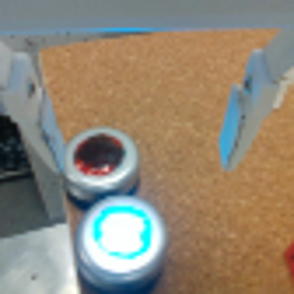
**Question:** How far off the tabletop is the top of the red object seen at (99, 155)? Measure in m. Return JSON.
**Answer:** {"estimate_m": 0.040}

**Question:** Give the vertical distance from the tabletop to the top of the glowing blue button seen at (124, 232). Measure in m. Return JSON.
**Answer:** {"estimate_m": 0.042}

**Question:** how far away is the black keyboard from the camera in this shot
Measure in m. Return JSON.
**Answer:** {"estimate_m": 1.725}

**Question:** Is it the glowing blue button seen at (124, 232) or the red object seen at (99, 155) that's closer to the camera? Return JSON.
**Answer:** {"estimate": "glowing blue button"}

